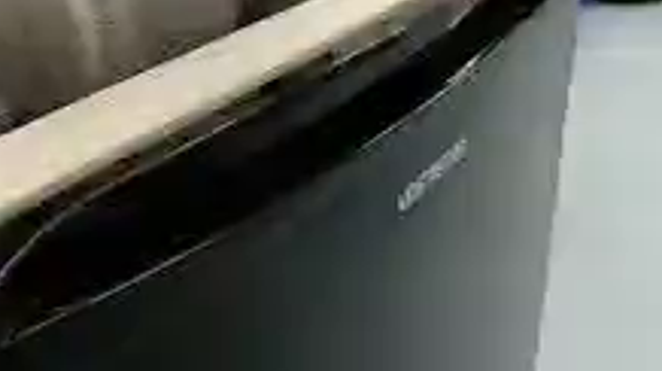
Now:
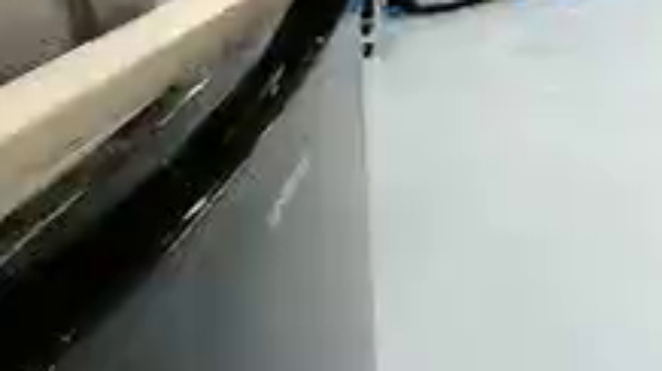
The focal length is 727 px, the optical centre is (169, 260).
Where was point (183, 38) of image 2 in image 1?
[380, 14]
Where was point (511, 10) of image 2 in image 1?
out of view
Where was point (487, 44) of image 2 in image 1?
out of view
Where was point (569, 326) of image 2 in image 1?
out of view
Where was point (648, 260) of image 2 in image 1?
out of view
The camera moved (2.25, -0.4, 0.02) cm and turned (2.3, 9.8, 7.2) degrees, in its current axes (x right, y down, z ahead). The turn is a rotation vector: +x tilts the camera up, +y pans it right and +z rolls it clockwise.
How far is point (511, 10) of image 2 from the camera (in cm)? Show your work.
In image 1: out of view, so can't triangulate
Depth ≈ 336.6 cm
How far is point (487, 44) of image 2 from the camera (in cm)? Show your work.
In image 1: out of view, so can't triangulate
Depth ≈ 297.5 cm
